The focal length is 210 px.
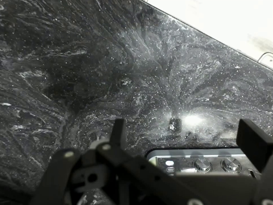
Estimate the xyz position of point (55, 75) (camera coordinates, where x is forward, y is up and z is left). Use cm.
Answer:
(37.6, 4.8, 14.4)

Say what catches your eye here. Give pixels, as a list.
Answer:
- handle [188, 170]

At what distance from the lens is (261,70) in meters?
0.368

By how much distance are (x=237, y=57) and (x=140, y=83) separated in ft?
0.568

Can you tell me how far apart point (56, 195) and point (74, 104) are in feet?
1.109

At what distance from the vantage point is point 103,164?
0.360 ft

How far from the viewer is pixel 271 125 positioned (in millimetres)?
427

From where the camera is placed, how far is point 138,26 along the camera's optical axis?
1.084ft

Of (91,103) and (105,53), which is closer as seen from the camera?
(105,53)

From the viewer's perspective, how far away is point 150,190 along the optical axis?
7.8 centimetres

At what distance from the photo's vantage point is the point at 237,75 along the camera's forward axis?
37.3 centimetres

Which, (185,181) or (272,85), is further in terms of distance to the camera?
(272,85)

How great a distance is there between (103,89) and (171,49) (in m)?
0.141

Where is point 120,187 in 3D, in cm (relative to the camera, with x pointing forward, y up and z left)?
(9.7, -4.0, 0.8)

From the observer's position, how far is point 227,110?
1.350 ft

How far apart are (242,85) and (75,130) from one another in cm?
33.8

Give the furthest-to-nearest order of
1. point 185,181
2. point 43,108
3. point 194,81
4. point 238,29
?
point 43,108
point 194,81
point 238,29
point 185,181

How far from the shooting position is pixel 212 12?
32.0cm
